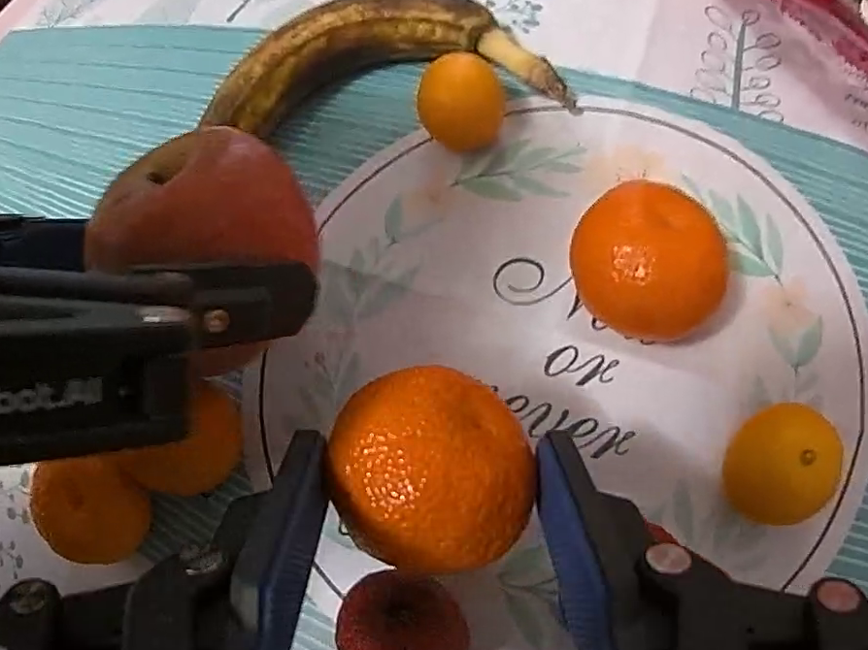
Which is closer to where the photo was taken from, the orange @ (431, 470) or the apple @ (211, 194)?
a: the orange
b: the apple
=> a
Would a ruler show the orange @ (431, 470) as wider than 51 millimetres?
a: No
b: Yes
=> a
